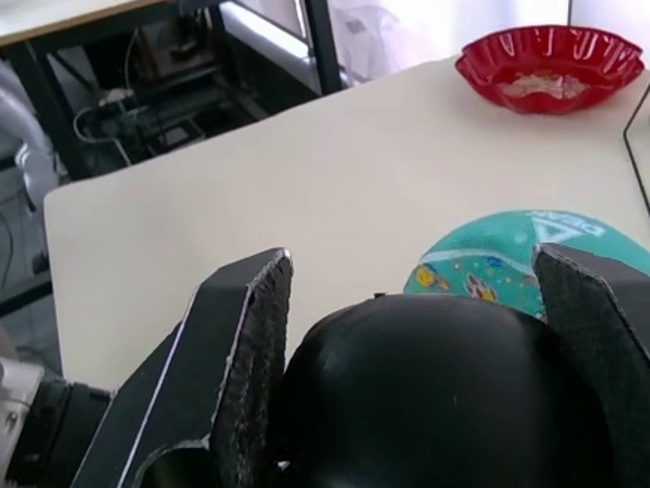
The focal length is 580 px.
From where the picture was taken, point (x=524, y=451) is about 6.7 cm away.
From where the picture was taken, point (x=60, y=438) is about 32.4 cm away.
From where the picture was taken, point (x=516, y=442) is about 6.7 cm away.
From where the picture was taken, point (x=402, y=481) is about 6.5 cm away.
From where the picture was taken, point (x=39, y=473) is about 31.7 cm away.
